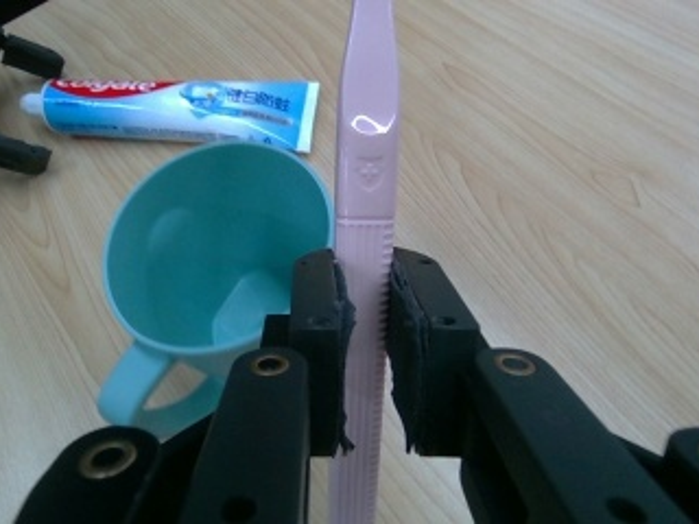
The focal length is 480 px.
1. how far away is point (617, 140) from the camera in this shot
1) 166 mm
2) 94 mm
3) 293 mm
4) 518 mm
3
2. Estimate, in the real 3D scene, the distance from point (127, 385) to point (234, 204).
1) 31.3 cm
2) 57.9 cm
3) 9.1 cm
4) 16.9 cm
3
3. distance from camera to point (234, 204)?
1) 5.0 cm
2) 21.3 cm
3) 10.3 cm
2
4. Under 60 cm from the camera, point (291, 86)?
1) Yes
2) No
1
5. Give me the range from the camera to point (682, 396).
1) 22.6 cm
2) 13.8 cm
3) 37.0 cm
1
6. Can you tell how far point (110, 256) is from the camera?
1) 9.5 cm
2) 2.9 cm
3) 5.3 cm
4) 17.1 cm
4
